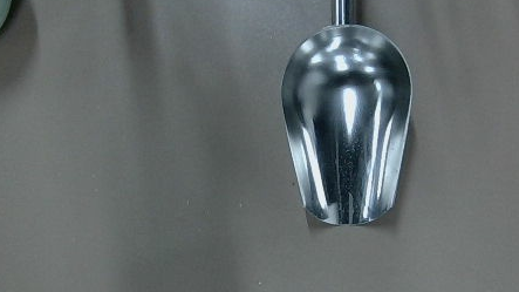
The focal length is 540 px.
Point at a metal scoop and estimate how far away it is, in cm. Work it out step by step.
Location: (348, 81)
Edges: (286, 70), (408, 70)
Span in pixels = 408 − 286 = 122 px
Actual span ≈ 9.0 cm
Depth = focal length × actual span / span in pixels = 540 × 9.0 / 122 = 39.8 cm
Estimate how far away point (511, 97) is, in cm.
42.8
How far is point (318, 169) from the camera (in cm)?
40.9
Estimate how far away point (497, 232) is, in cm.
41.7
